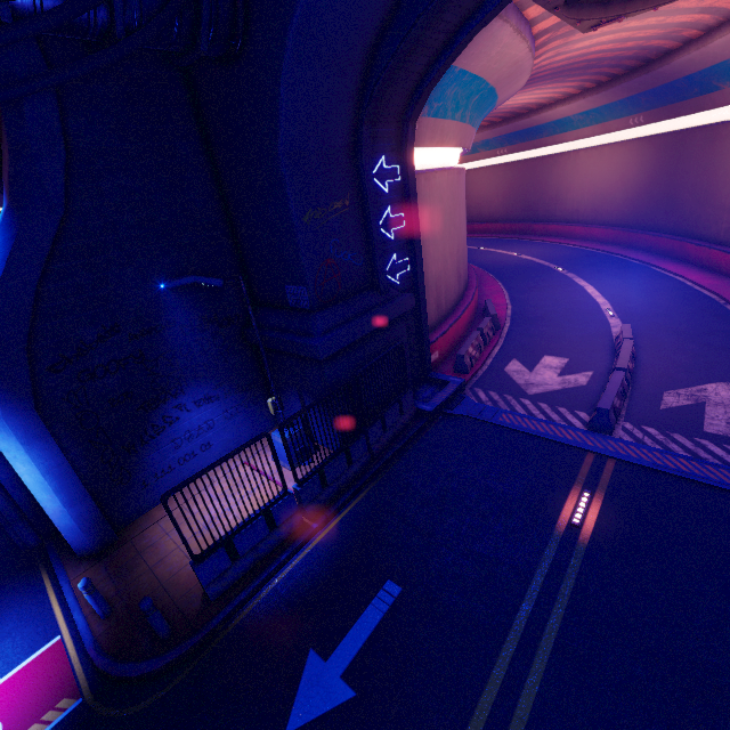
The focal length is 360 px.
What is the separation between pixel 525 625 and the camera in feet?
21.6

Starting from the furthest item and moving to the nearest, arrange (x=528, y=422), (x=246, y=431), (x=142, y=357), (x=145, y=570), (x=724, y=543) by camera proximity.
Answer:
(x=246, y=431) → (x=528, y=422) → (x=142, y=357) → (x=145, y=570) → (x=724, y=543)

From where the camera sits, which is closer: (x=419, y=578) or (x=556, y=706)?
(x=556, y=706)

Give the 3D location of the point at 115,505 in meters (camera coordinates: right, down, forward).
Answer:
(-6.69, 3.78, 9.80)

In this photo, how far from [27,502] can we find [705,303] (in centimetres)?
2746

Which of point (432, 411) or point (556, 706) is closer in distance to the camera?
point (556, 706)

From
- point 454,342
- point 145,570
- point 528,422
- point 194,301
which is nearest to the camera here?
point 145,570

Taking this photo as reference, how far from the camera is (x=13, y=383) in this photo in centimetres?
761

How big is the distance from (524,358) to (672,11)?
607 inches

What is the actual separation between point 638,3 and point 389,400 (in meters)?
13.8

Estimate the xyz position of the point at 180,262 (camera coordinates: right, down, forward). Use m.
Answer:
(-5.03, -2.79, 9.96)

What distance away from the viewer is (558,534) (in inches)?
318

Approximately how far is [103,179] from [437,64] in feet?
29.1

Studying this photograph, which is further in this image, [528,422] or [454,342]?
[454,342]

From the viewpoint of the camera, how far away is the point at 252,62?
7730 millimetres

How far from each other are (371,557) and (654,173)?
108 ft

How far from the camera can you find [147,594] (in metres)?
8.10

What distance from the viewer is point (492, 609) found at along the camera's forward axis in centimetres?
692

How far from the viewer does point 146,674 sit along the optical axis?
22.0 ft

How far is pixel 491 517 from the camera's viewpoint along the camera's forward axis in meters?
8.75

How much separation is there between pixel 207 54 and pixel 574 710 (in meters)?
13.7

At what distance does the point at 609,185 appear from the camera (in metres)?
30.7

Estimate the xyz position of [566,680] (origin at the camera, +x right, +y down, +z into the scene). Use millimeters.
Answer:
(3210, 5029, 5820)
